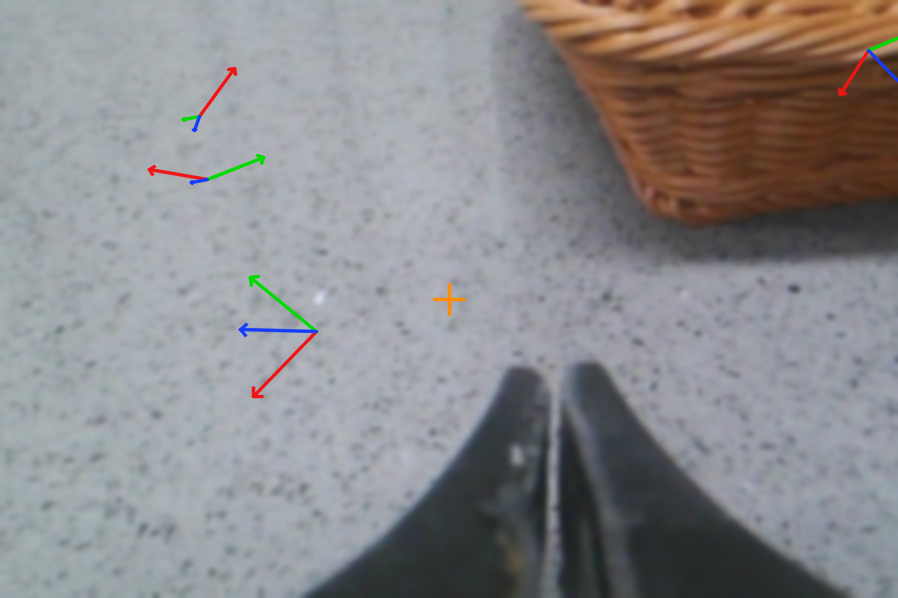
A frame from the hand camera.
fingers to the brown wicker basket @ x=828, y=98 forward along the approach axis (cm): 8.6
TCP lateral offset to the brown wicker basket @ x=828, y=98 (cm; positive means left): -6.2
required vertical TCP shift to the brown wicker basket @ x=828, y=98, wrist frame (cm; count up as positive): 3.1
